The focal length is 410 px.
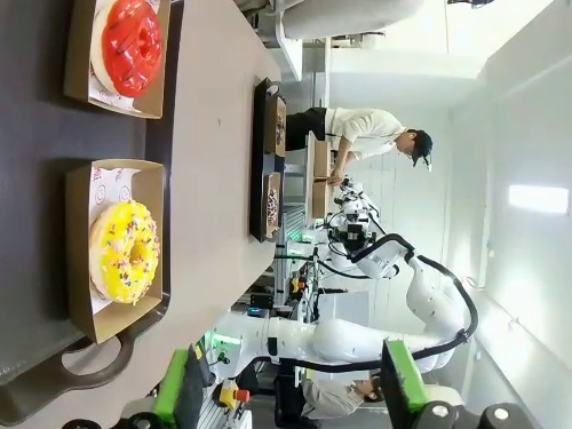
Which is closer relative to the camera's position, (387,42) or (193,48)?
(193,48)

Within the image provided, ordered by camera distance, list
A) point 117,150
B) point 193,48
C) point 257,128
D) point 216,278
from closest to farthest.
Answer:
point 117,150 < point 193,48 < point 216,278 < point 257,128

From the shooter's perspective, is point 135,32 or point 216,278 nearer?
point 135,32

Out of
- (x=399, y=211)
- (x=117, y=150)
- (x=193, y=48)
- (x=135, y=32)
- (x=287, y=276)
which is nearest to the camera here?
(x=135, y=32)

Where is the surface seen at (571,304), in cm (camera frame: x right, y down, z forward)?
(193.3, 60.7, 230.5)

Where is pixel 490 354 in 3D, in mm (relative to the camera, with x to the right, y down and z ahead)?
(2042, 1397, 3654)

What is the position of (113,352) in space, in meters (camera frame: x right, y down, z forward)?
(-0.172, 0.136, 0.373)

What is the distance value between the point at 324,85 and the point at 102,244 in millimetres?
4286

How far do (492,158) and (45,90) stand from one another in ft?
14.956

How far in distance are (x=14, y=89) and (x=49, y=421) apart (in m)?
0.256

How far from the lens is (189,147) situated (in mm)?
600

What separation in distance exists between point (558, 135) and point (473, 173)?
197.4cm

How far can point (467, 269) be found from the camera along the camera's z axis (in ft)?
15.375

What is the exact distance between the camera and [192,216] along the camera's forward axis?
62.5cm

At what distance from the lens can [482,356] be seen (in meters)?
3.900

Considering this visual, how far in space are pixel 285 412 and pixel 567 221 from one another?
255.0 cm

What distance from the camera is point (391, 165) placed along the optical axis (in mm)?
4844

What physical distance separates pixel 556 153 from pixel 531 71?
0.887m

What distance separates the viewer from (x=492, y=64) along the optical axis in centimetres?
395.0

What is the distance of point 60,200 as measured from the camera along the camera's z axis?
30.4 cm

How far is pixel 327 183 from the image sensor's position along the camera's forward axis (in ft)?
8.398

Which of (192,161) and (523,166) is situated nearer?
(192,161)

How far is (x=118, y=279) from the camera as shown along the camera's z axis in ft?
1.110
